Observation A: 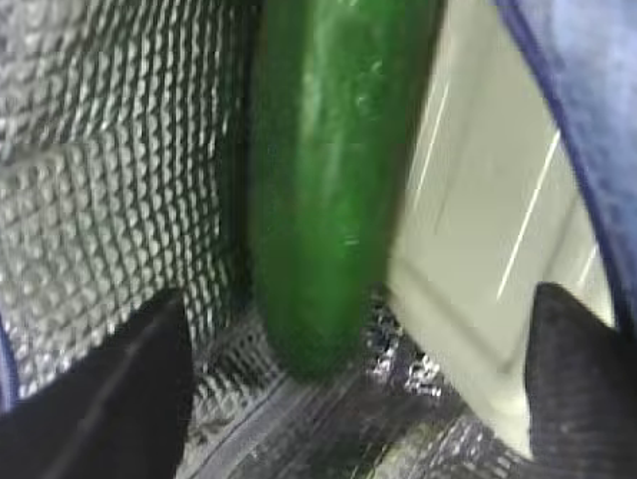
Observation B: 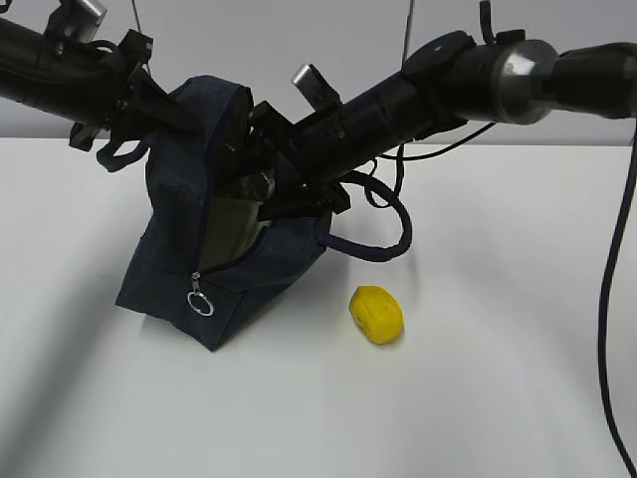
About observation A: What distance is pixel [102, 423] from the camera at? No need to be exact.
About 8cm from the camera.
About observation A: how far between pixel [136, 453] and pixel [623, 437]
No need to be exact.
About 6cm, straight-line.
